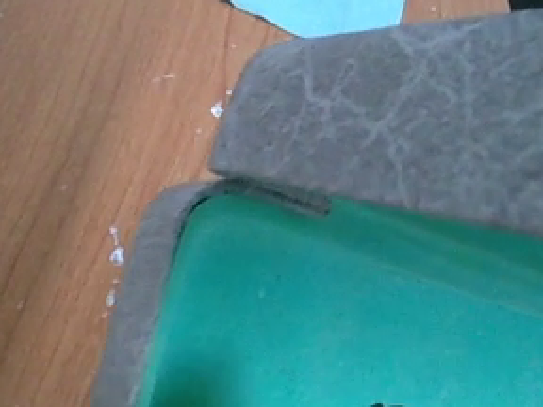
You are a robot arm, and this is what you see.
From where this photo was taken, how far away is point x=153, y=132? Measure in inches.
11.2
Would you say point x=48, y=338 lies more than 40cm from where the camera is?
no
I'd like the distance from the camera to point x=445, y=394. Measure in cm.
12.5
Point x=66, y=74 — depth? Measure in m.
0.282
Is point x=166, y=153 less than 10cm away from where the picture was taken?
no
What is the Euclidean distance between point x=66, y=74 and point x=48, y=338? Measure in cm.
10.8
